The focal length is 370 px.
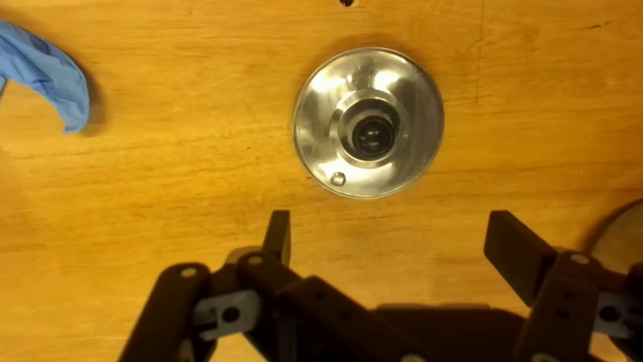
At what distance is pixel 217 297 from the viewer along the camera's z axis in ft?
0.35

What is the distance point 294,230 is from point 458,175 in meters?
0.12

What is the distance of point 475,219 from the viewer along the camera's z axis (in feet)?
0.88

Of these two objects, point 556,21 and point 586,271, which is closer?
point 586,271

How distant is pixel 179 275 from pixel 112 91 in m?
0.18

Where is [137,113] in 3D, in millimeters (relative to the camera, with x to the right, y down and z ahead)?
(-119, -45, 237)

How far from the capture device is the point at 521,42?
227mm

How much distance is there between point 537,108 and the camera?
0.24m

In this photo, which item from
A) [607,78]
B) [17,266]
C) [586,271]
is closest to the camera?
[586,271]

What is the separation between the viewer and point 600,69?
234mm

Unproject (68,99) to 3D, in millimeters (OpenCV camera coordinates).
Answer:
(-153, -50, 222)

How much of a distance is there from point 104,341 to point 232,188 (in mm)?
174

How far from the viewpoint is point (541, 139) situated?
0.25m

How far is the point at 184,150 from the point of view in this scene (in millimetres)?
246

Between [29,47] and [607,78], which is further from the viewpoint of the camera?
[607,78]

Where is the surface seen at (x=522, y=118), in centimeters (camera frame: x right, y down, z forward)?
(13.2, -4.2, 24.4)

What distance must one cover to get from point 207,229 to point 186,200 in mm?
25

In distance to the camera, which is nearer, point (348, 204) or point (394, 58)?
point (394, 58)

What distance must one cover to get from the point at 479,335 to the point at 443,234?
0.632 ft

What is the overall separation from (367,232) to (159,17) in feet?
0.63

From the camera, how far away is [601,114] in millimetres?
244

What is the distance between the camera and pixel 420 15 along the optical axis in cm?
22.0

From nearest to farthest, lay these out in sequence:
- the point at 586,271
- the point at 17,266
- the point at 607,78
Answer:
the point at 586,271
the point at 607,78
the point at 17,266
